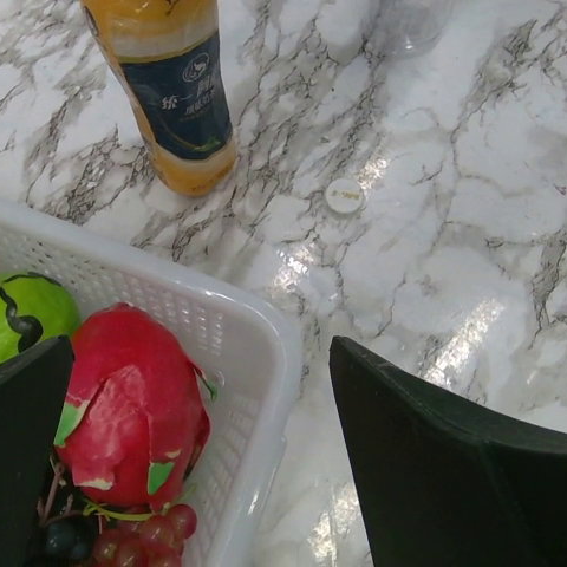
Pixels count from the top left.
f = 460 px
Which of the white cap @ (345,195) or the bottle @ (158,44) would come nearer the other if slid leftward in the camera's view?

the white cap

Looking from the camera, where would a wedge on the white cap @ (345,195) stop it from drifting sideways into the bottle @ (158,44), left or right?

left

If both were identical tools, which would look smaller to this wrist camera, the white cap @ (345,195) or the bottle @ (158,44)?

the white cap

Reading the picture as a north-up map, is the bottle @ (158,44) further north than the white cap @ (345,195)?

yes

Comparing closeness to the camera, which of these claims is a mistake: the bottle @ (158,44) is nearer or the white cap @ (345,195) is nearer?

the white cap is nearer

